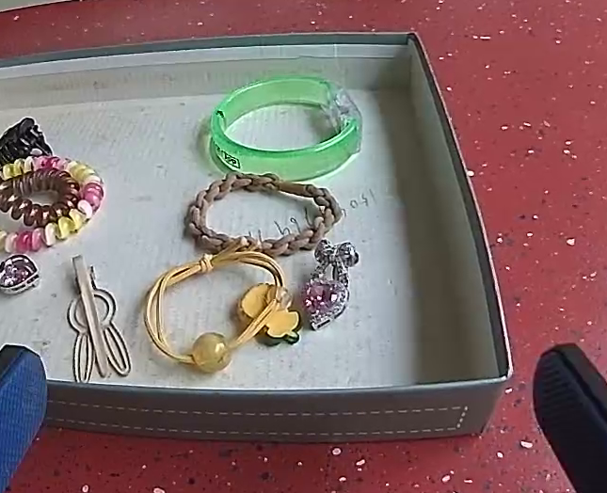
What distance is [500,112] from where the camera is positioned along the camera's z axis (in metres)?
0.302

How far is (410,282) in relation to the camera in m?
0.219

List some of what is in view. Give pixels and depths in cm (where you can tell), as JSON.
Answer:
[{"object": "grey tray", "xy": [266, 416], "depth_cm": 16.2}, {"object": "green bangle", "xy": [285, 134]}, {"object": "brown braided band", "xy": [263, 214]}, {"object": "gold hairpin", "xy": [97, 326], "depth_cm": 20.9}, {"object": "beaded bracelet", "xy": [33, 199]}]

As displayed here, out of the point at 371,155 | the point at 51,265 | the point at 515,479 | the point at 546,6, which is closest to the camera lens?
the point at 515,479

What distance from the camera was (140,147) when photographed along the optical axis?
11.27 inches

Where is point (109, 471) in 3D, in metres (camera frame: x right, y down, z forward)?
(-0.063, 0.076, 0.174)

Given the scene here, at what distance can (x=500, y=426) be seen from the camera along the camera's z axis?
18.0 cm

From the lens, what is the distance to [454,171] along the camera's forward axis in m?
0.224

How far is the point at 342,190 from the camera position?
0.256 metres

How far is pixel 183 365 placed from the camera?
19.8cm

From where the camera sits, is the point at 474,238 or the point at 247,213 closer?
the point at 474,238

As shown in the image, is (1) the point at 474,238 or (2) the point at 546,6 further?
(2) the point at 546,6

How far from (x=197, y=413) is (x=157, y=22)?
33.6 centimetres

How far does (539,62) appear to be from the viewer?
33.9cm

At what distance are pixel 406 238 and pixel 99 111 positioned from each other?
19.3cm

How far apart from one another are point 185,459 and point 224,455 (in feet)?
0.042

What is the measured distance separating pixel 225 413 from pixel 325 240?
0.079m

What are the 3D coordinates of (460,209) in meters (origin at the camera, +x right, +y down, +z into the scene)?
(0.060, -0.013, 0.214)
